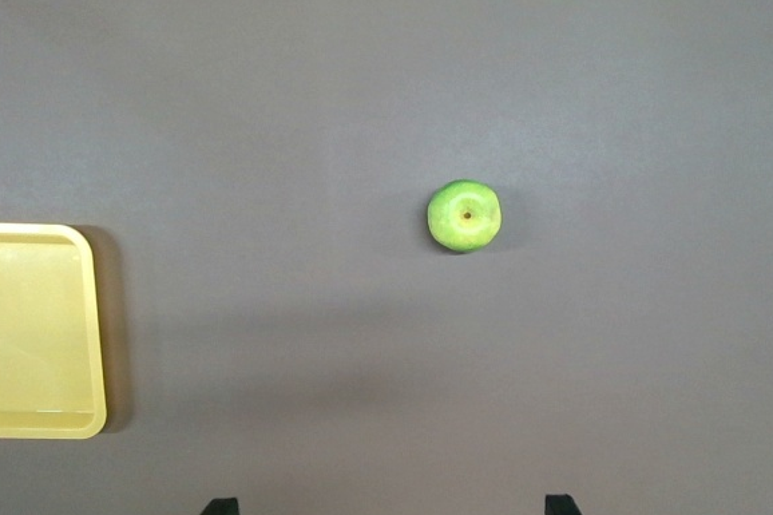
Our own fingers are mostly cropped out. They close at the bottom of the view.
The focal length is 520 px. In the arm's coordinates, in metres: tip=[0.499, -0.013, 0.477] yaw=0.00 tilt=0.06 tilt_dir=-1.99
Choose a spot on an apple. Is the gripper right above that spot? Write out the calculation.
Apple: pixel (464, 212)
Spot straight below the gripper: (423, 300)
Offset right in the image ≈ 0.047 m
Offset up in the image ≈ 0.103 m
Image right, in the arm's axes = (cos(yaw), sin(yaw)) = (cos(0.00), sin(0.00)) = (1.000, 0.000)
Image up, in the arm's axes = (-sin(yaw), cos(yaw)) = (0.000, 1.000)
Move = offset right · image right + offset up · image up = 0.047 · (1.000, 0.000) + 0.103 · (0.000, 1.000) = (0.047, 0.103) m
Goal = tip + move = (0.499, -0.013) + (0.047, 0.103) = (0.546, 0.090) m
Distance to move = √(0.047² + 0.103²) = 0.113 m
Lined up (within 0.02 m)? 0.113 ≥ 0.02, so no
